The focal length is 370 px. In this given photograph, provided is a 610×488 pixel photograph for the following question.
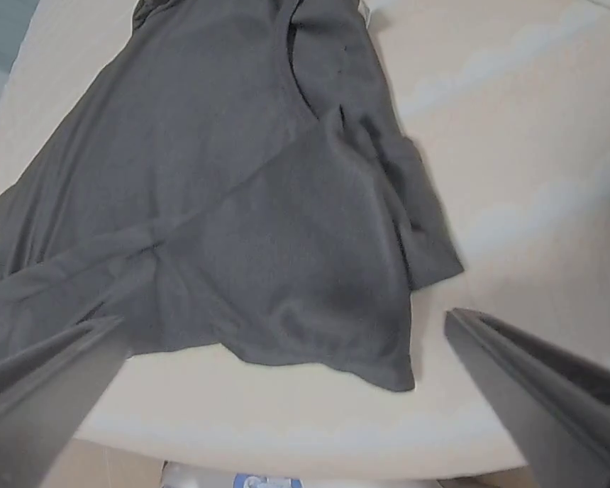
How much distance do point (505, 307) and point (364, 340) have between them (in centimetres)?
6.1

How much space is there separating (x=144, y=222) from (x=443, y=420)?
0.234m

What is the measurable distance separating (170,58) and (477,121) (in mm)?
269

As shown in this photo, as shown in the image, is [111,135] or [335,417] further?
[111,135]

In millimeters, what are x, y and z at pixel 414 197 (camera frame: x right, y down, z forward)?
(51, -20, 168)

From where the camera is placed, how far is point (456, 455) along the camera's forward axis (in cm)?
15.8

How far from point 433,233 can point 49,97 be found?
605 millimetres

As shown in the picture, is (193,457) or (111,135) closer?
(193,457)

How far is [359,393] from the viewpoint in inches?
7.03

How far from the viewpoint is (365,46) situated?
185 mm

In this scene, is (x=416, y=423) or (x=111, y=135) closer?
(x=416, y=423)

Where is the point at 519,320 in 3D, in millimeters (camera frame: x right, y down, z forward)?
(88, 36, 147)

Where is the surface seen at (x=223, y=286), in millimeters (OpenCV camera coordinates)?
(-48, 26, 221)

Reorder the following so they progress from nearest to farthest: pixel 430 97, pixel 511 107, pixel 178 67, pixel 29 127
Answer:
1. pixel 511 107
2. pixel 430 97
3. pixel 178 67
4. pixel 29 127

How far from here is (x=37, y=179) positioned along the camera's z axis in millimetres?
408

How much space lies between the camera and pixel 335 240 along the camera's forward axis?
0.182m

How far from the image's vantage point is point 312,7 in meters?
0.211

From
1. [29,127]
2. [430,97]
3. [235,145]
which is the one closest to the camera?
[430,97]

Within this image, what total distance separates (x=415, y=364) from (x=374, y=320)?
0.028 m

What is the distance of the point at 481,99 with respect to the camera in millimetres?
161

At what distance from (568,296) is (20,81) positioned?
987 mm

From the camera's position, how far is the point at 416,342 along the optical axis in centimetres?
16.8

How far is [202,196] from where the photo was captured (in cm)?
24.4
